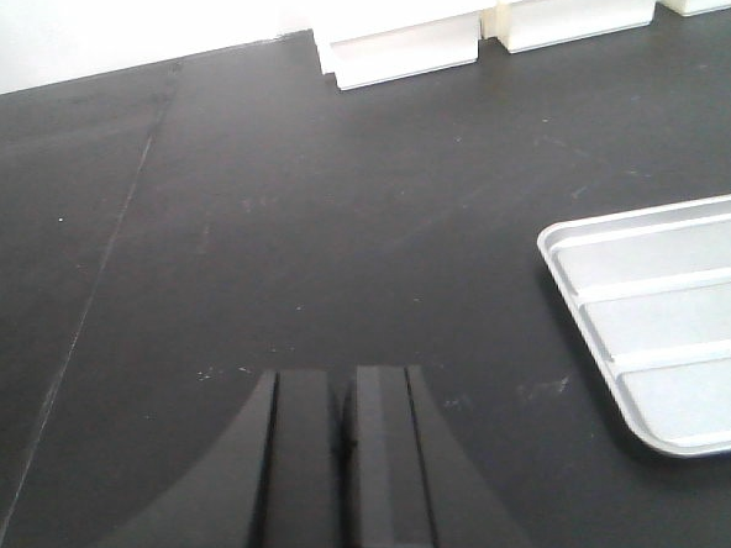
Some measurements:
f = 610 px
Prompt: ok so the spot at pixel (30, 41) and the spot at pixel (588, 280), which one is further away from the camera in this shot
Return JSON.
Response: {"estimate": "spot at pixel (30, 41)"}

Prompt: Which is the more faraway one, the spot at pixel (295, 409) or the spot at pixel (441, 522)? Return JSON.
Response: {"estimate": "spot at pixel (295, 409)"}

Prompt: I'd like the distance from the camera to the spot at pixel (519, 515). Answer in millimetres. Return JSON.
Response: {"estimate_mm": 232}

Prompt: The spot at pixel (622, 51) — depth? Answer in millimetres. Return JSON.
Response: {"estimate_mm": 522}

Prompt: Along the viewing direction, how far away is the spot at pixel (590, 273)? Answer in millimetres. Return JSON.
Response: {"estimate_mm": 319}

Prompt: Can you measure the spot at pixel (588, 280) to the spot at pixel (622, 51)? Answer in millimetres. Return JSON.
Response: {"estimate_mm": 301}

